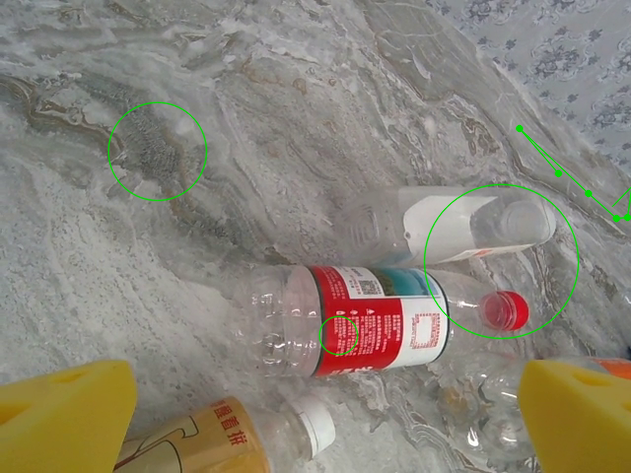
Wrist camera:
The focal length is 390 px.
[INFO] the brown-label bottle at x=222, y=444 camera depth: 0.17 m
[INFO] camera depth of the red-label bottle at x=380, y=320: 0.22 m
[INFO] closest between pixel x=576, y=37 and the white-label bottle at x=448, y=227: the white-label bottle at x=448, y=227
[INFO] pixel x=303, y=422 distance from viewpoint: 0.20 m
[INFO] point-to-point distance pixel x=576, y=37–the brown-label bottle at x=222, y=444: 0.55 m
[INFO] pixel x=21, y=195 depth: 0.22 m
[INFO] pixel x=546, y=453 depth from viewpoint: 0.08 m
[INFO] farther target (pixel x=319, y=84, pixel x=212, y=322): pixel x=319, y=84
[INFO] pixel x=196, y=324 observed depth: 0.24 m
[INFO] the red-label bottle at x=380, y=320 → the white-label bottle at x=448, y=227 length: 0.10 m
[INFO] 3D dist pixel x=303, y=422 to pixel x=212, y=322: 0.08 m
